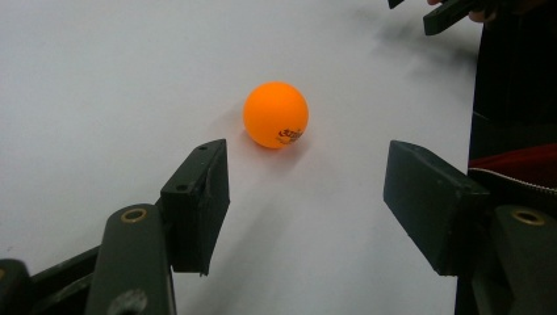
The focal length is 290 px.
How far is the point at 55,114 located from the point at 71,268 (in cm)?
14.4

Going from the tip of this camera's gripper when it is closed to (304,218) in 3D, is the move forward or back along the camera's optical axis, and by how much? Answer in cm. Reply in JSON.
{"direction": "forward", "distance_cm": 5.0}

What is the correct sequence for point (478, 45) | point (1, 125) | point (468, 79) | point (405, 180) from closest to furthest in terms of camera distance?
point (405, 180), point (1, 125), point (468, 79), point (478, 45)

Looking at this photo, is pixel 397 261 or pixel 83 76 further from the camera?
pixel 83 76

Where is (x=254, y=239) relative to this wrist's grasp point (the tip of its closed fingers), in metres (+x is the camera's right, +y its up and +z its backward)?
(-0.023, -0.040, -0.036)

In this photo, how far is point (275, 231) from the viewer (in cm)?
15.3

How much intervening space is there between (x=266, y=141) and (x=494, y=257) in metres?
0.124

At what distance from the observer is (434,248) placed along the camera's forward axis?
0.250ft

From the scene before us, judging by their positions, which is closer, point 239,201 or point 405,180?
point 405,180

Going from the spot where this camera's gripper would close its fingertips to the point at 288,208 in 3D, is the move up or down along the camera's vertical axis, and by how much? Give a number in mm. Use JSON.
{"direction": "down", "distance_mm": 27}

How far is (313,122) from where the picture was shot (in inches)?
8.39

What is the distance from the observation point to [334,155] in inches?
7.75

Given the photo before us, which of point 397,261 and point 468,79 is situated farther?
point 468,79

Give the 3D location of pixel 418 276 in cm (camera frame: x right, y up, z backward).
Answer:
(7.6, -6.5, -15.5)

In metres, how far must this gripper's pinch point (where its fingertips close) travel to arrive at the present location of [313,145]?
0.088

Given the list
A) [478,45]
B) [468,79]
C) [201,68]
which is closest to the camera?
[201,68]

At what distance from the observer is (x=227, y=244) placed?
0.143 metres

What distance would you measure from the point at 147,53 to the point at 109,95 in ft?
0.178

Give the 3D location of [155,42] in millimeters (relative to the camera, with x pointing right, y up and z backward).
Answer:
(-100, 94, -231)

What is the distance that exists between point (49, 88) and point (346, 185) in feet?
0.646

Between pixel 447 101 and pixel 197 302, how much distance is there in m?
0.278

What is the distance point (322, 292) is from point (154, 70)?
0.612ft

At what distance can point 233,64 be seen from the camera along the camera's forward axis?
235 millimetres

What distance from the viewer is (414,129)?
9.31 inches

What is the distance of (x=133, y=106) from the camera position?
18.3 centimetres

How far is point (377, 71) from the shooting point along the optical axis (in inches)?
11.13

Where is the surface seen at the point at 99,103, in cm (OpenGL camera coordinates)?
(-11.3, 3.5, -17.9)
